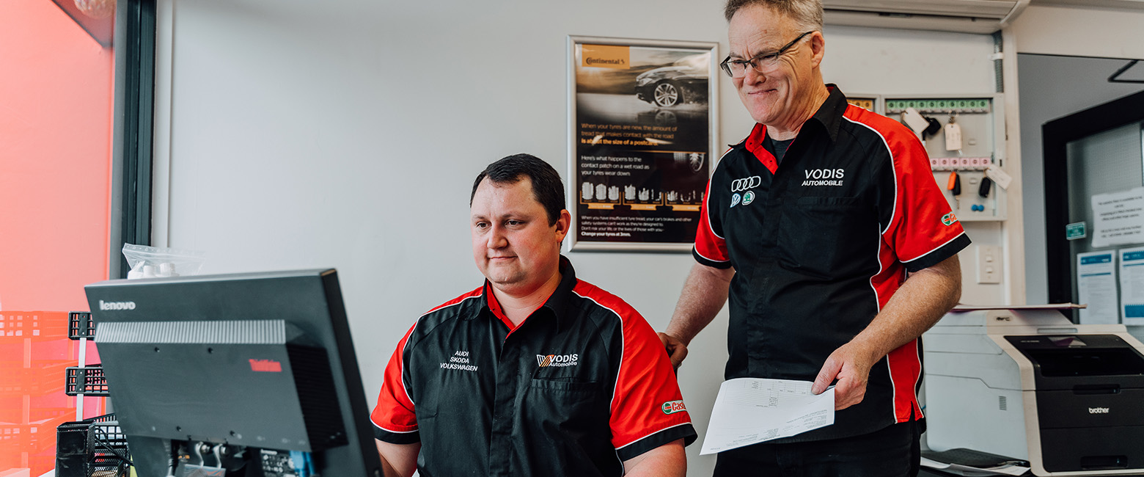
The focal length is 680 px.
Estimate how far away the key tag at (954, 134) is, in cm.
255.3
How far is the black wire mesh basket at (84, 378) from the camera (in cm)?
167.6
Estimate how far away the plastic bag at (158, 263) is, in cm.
185.9
